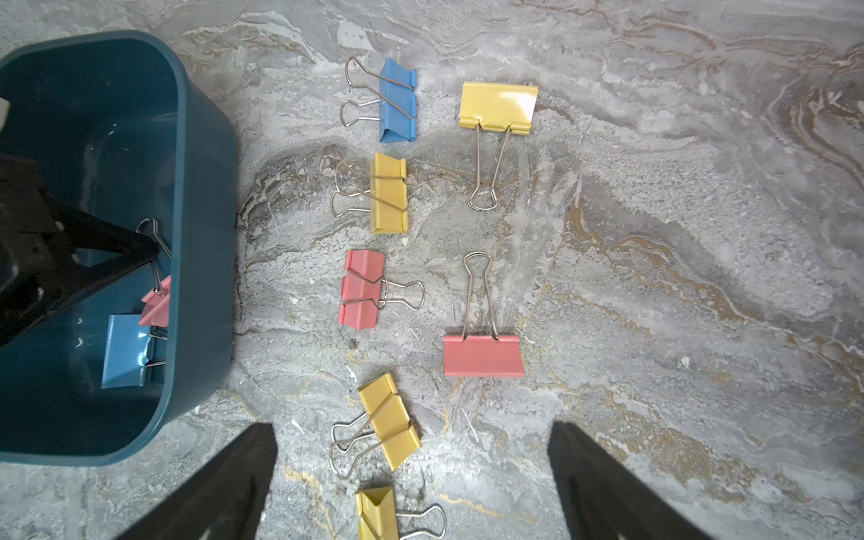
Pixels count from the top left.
In the gripper's forward direction, the gap from the tips to the pink clip at pixel (156,303) measures 13 centimeters.
The along-axis distance from the fingertips to the blue clip at pixel (126,350) works out to 11 centimeters.
To line up with the pink clip at pixel (156,303), the gripper must shift left.
The left/right gap between the gripper fingers and the blue clip at pixel (126,350) measures 22 centimeters to the left.
